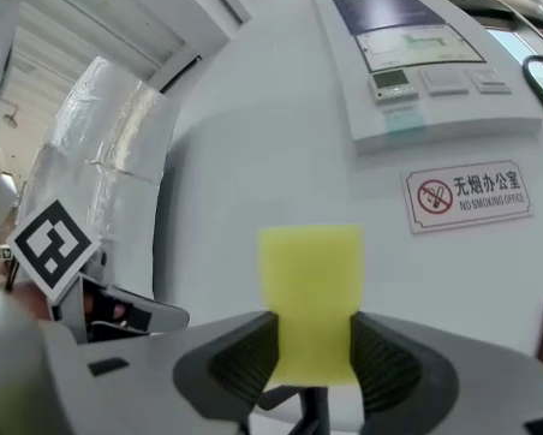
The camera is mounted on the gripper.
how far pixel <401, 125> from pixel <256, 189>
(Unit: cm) 34.0
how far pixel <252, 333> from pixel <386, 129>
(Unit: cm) 35.2
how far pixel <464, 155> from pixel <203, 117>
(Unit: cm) 85.3
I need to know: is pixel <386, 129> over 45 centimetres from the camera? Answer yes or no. no
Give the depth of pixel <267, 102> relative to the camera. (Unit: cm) 51.3
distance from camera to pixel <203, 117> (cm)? 70.0
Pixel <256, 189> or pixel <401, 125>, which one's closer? pixel <401, 125>
